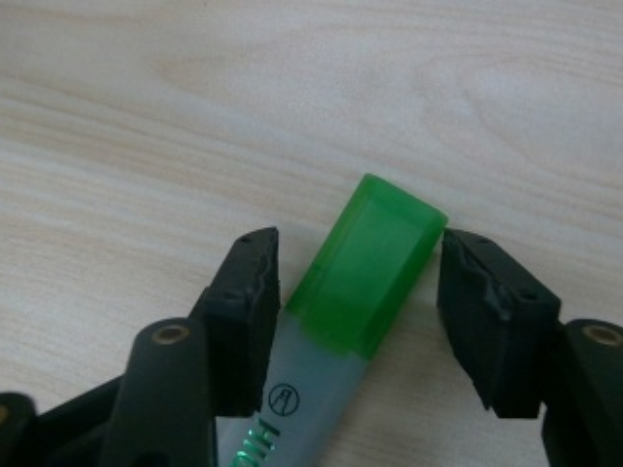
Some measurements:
[request] Please report the distance between the lens and the green cap located at (x=368, y=271). Answer in centimetres.
[reply] The green cap located at (x=368, y=271) sits about 10.5 centimetres away.
[request] How far is the pale barrel located at (x=300, y=388) from me, looking through this camera? Answer in centimetres.
[reply] Roughly 9.9 centimetres.
[request] i need the depth for the point at (x=59, y=179)
Answer in centimetres.
[reply] Estimated at 12.7 centimetres.
[request] Tell me the distance between the green cap located at (x=368, y=271) and the pale barrel located at (x=300, y=388). Answer in centimetres.
[reply] roughly 3.2 centimetres
[request] Compute the depth difference, the point at (x=551, y=185) minus the point at (x=596, y=333). Answer in centimetres.
[reply] The gap is 4.7 centimetres.
